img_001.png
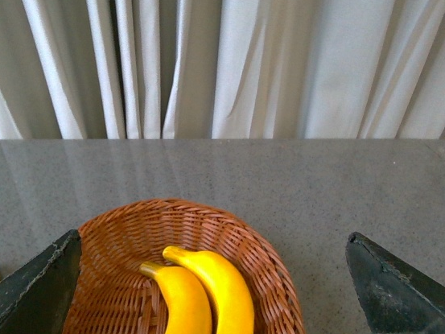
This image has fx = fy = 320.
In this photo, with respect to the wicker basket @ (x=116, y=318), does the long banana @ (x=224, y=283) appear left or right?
right
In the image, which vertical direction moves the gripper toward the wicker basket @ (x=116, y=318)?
down
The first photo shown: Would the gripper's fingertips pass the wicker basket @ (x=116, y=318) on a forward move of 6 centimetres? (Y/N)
N.
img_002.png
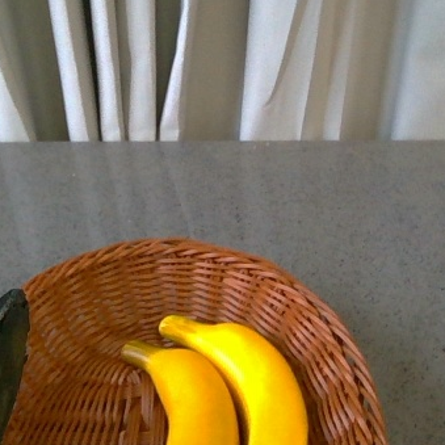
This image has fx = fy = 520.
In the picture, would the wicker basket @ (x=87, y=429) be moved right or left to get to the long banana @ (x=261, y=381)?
right
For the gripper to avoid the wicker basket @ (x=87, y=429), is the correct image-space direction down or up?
up
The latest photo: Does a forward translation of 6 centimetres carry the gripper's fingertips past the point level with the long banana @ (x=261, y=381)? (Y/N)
N.
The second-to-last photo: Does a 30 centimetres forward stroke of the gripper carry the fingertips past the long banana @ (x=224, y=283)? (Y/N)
Y.
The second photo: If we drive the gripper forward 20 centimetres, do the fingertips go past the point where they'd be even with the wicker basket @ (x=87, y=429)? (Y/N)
Y.
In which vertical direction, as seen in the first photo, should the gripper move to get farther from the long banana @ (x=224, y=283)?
up
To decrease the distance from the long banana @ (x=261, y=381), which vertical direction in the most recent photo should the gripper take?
down
